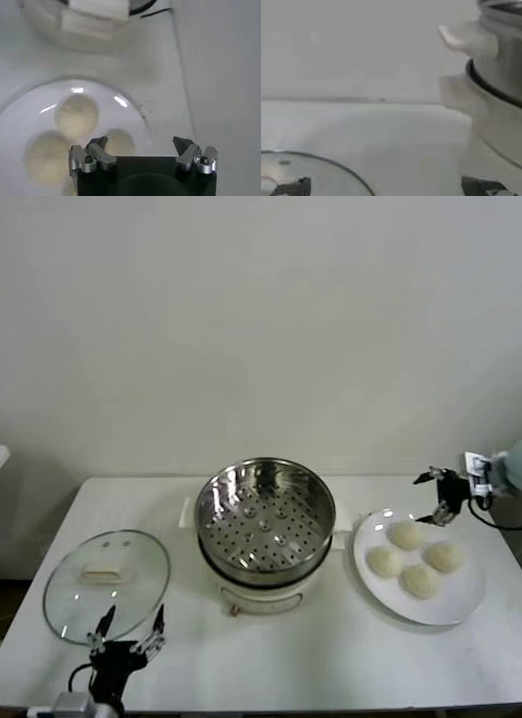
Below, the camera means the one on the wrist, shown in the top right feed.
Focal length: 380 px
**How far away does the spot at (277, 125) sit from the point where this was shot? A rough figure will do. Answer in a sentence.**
From the lens, the spot at (277, 125) is about 0.59 m away.

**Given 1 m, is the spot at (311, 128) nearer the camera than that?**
Yes

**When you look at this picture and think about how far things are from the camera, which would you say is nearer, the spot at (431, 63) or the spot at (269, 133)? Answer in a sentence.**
Comparing the spot at (431, 63) with the spot at (269, 133), the nearer to the camera is the spot at (269, 133).

